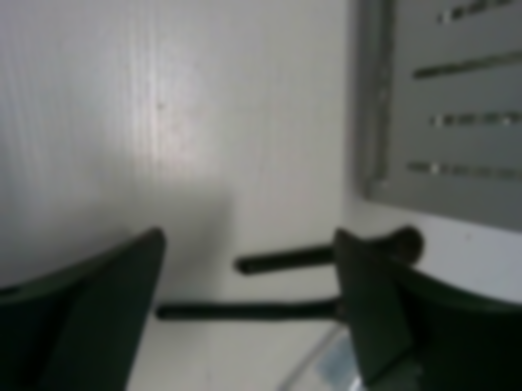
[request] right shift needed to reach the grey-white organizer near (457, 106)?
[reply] Yes
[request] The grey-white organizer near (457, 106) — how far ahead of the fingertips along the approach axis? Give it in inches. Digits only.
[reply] 3.4
